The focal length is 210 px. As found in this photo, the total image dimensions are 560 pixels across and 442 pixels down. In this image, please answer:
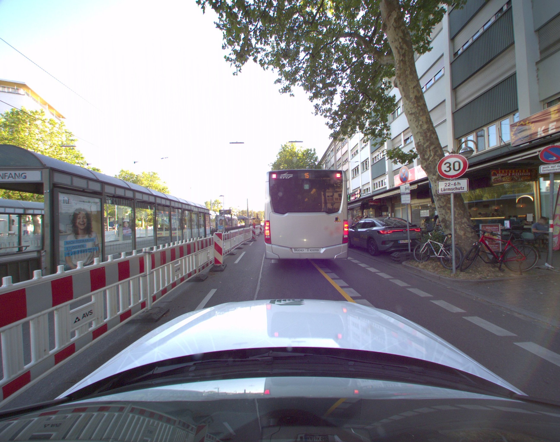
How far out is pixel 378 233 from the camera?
838 centimetres

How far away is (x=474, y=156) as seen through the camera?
10.6 meters

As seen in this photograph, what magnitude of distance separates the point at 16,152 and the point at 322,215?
7043 mm

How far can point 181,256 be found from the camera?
15.4 feet

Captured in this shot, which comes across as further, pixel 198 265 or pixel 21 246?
pixel 21 246

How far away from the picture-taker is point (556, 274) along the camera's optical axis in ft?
15.4

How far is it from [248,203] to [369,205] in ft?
133

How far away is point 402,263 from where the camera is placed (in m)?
6.80

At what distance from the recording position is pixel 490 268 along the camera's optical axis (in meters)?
5.34

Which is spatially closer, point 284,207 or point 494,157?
point 284,207

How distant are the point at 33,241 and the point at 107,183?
13.8 m

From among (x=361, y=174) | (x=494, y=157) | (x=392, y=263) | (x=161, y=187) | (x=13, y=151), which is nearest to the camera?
(x=13, y=151)

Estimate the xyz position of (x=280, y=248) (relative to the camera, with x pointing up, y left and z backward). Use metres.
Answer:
(-0.82, 0.09, -6.20)

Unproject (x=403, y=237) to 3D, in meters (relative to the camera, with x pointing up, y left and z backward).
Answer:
(-0.68, -4.57, -8.02)

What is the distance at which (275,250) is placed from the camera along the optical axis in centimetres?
624

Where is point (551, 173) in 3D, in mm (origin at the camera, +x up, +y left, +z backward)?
(1714, -10022, -7846)

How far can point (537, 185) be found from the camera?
8.26 m

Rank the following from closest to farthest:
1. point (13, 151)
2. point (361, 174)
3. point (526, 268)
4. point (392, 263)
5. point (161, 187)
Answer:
point (13, 151) < point (526, 268) < point (392, 263) < point (361, 174) < point (161, 187)

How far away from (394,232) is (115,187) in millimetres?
9587

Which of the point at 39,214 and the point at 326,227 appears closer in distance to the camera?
the point at 326,227

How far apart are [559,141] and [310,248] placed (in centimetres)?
768

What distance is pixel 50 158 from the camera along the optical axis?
4778 millimetres

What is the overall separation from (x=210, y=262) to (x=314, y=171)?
441 centimetres
